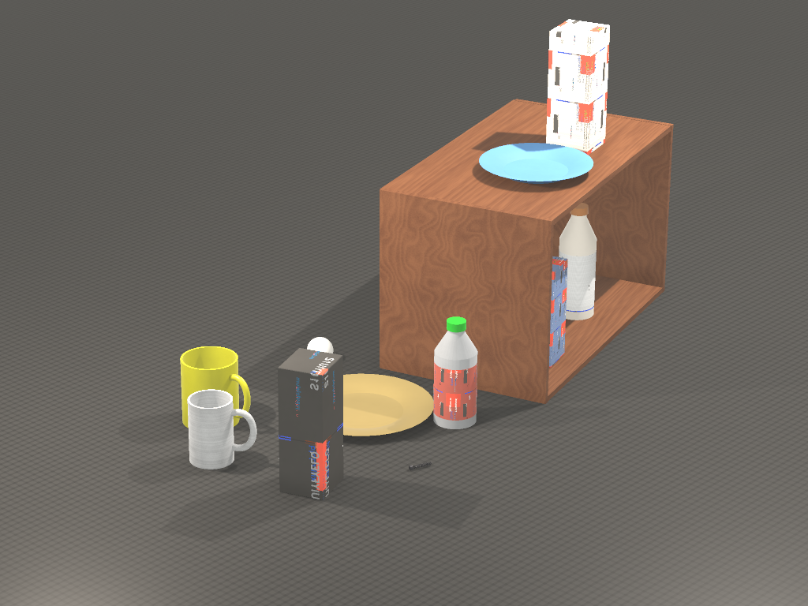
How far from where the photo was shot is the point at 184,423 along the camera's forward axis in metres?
3.604

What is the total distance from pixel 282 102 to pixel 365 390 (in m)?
1.478

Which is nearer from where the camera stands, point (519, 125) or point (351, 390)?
point (351, 390)

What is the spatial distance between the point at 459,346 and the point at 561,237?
0.451 m

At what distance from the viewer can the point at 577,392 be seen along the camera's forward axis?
3.722m

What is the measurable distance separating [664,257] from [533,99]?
3.581 feet

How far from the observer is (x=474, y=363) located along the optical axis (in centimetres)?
357.2

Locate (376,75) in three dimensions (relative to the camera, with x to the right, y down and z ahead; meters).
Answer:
(-0.061, -0.506, 5.238)

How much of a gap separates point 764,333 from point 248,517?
1053 millimetres

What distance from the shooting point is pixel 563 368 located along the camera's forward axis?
12.408ft

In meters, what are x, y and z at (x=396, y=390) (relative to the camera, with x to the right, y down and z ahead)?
(-0.012, 0.137, 3.702)

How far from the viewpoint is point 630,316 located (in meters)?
3.981

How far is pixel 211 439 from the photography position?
3451mm

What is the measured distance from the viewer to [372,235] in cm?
434.1

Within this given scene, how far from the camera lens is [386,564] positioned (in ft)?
10.538

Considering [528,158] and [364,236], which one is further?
[364,236]

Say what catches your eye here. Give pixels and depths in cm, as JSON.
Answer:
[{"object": "bottle", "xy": [455, 378], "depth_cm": 356.4}]

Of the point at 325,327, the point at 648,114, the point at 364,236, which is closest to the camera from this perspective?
the point at 325,327
